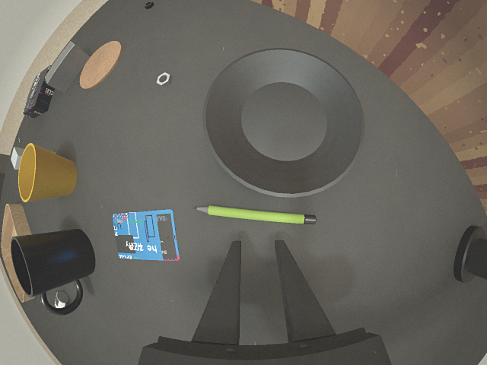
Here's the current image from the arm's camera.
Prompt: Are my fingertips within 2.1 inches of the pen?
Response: Yes

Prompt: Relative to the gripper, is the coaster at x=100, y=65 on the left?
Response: Yes

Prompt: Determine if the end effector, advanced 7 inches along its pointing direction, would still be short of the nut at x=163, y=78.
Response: No

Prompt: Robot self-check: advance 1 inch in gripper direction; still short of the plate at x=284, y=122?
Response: Yes

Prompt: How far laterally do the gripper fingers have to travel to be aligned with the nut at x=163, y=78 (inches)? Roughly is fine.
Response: Left: 4 inches

